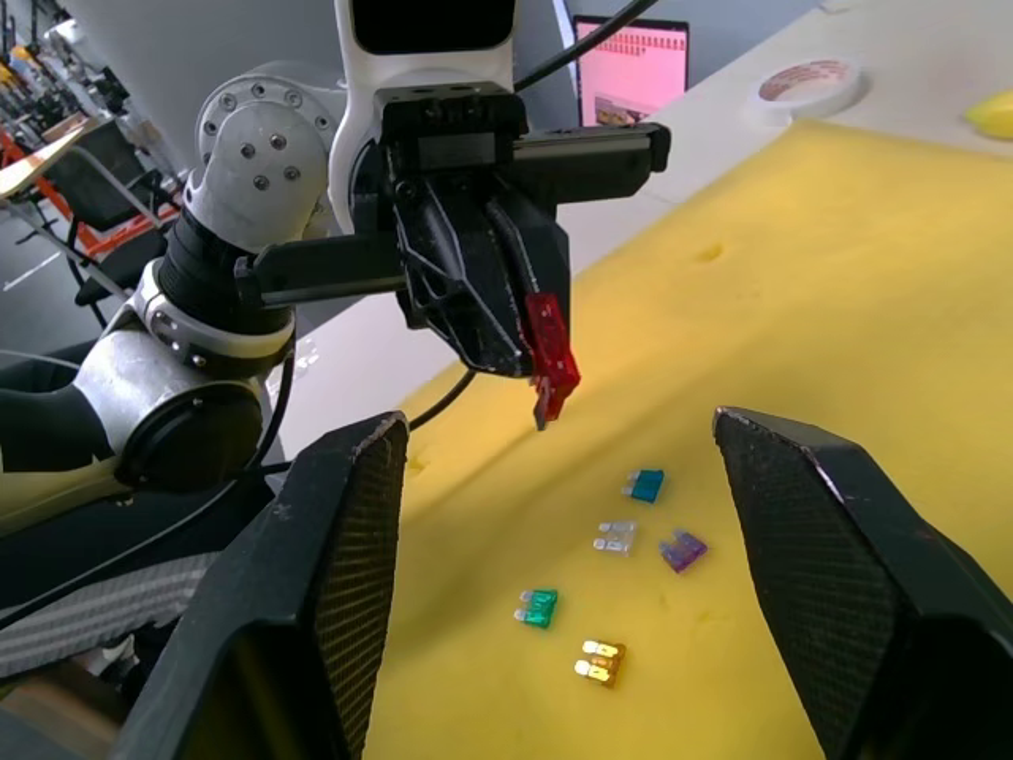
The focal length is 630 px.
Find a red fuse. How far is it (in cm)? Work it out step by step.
Location: (546, 357)
Opposite edges: (549, 294), (559, 413)
Size in pixels = √((559 - 549)² + (413 - 294)²) = 119 px
True size ≈ 2.2 cm
Distance = focal length · true size / size in pixels = 630 · 2.2 / 119 = 11.6 cm
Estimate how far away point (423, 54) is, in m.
0.17
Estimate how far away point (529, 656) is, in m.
0.28
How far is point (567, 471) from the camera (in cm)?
35.0
